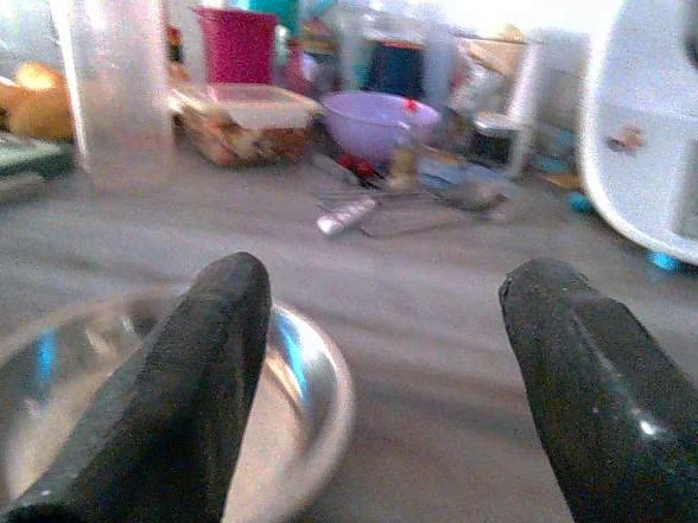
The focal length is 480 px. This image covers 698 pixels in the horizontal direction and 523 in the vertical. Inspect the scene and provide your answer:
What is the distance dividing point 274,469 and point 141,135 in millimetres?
335

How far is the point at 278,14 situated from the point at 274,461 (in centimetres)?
60.7

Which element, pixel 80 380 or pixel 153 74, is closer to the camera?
pixel 80 380

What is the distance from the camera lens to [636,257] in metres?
0.38

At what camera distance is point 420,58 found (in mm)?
615

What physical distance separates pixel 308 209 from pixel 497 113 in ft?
0.94

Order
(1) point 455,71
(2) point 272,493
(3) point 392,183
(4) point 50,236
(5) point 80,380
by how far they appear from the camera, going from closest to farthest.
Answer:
(2) point 272,493 → (5) point 80,380 → (4) point 50,236 → (3) point 392,183 → (1) point 455,71

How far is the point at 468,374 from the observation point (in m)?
0.24

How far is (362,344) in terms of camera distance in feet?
0.82

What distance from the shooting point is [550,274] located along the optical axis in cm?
9.0

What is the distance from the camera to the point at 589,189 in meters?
0.38

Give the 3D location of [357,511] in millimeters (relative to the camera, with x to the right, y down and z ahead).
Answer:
(3, 85, 165)

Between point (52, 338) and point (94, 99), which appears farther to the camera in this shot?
point (94, 99)

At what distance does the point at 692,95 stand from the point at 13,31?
106.5 cm

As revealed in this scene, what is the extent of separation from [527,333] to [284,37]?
0.65 m

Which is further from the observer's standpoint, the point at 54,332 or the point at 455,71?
the point at 455,71

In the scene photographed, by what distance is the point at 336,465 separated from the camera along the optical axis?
0.18 m

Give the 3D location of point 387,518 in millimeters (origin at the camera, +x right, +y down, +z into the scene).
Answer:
(13, 87, 164)

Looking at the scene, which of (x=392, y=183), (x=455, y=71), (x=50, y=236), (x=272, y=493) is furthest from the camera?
(x=455, y=71)

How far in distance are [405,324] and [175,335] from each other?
21.2 cm

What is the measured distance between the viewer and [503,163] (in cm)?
54.0

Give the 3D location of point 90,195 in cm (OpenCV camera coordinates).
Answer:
(-21.4, -5.5, 39.8)

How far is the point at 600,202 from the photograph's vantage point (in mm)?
374
